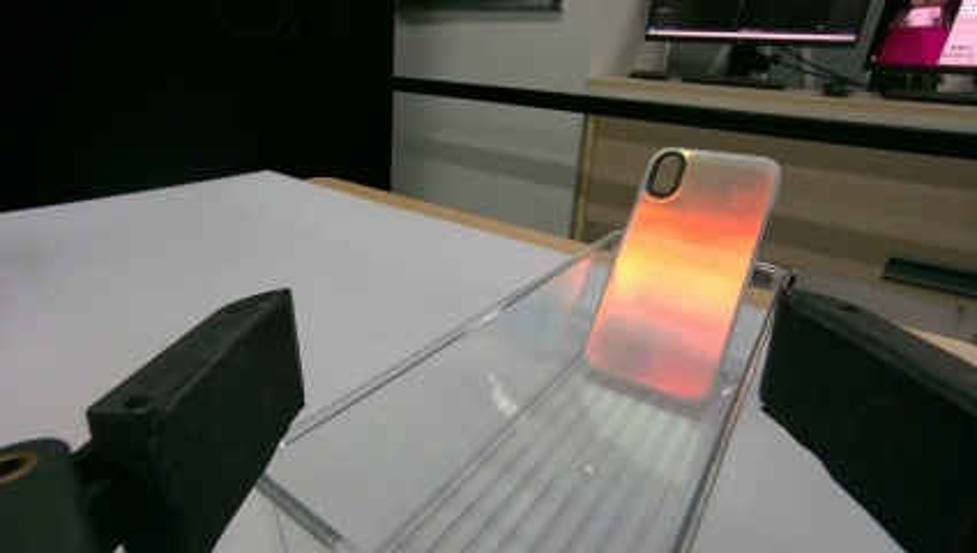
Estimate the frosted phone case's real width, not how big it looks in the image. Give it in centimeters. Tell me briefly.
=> To fit around the frosted phone case, the fingers should spread 7 centimeters.
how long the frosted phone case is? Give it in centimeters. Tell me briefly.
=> The maximum extent of the frosted phone case is roughly 14 centimeters.
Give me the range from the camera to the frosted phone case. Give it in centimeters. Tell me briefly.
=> The z-distance from the camera to the frosted phone case is 29 centimeters.
